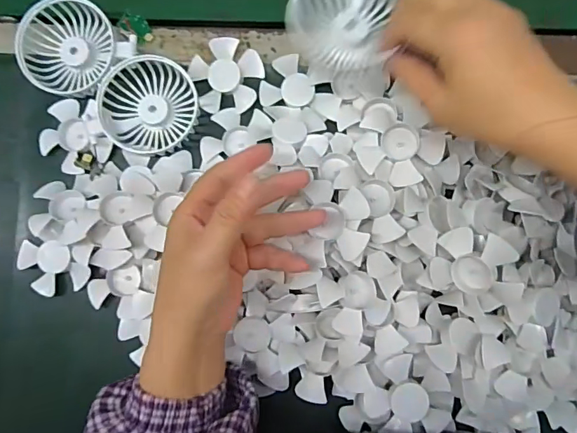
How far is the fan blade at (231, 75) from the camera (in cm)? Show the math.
Endpoints: (214, 38), (214, 114)
Actual span ≈ 7.2 cm
Apparent span = 114 − 38 = 76 px
Focal length ≈ 450 px
Depth = focal length × actual span ÷ apparent span = 450 × 7.2 ÷ 76 = 42.6 cm
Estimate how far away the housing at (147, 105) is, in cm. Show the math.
Endpoints: (96, 105), (198, 105)
Actual span ≈ 9.4 cm
Apparent span = 198 − 96 = 102 px
Depth = focal length × actual span ÷ apparent span = 450 × 9.4 ÷ 102 = 41.5 cm
